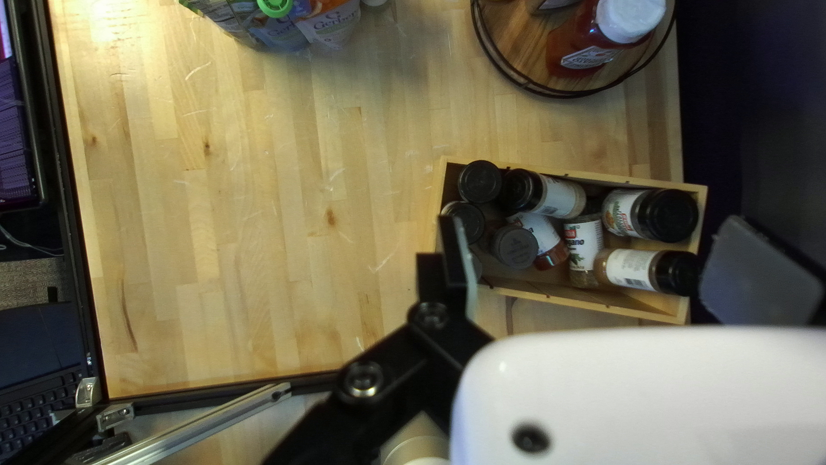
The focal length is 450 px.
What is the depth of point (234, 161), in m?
0.562
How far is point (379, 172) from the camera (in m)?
0.572
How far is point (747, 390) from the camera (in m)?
0.075
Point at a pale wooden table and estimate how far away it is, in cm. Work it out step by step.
Pixel: (258, 258)
Opposite edges: (79, 199), (678, 122)
Size in the image = √((678 − 79)² + (199 − 122)²) = 604 px
Actual size ≈ 76.4 cm
Depth = focal length × actual size / size in the image = 450 × 76.4 / 604 = 56.9 cm
